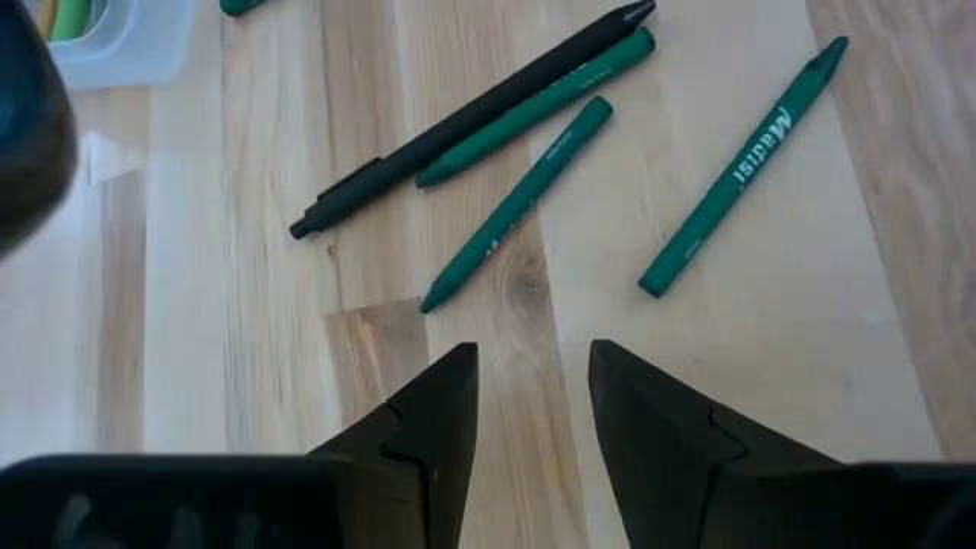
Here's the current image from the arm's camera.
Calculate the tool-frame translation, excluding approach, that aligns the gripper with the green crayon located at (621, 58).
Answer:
Right: 3.0 cm / up: 6.8 cm
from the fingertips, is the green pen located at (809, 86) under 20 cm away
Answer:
Yes
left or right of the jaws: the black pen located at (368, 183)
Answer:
Left
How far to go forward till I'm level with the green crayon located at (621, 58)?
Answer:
Approx. 7.0 cm
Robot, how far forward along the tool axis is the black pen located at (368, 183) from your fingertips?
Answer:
Approx. 7.8 cm
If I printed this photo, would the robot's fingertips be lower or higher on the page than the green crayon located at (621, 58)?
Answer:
Lower
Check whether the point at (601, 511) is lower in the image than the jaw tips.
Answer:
Yes
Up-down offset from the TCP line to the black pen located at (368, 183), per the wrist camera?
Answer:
Up: 2.8 cm
